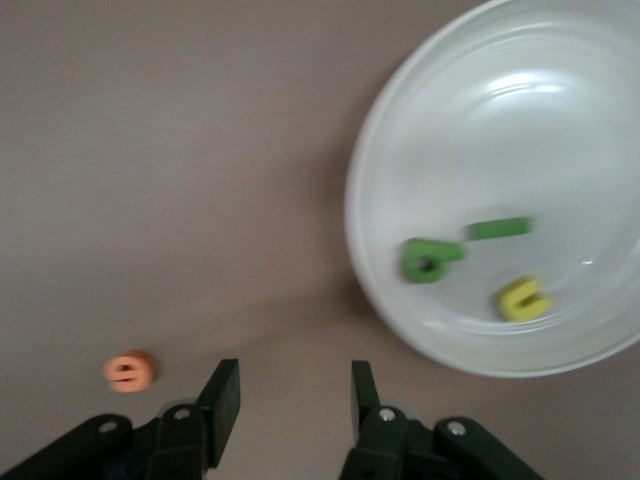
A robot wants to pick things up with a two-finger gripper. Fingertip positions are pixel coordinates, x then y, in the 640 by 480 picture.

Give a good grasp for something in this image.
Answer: [[100, 346], [165, 391]]

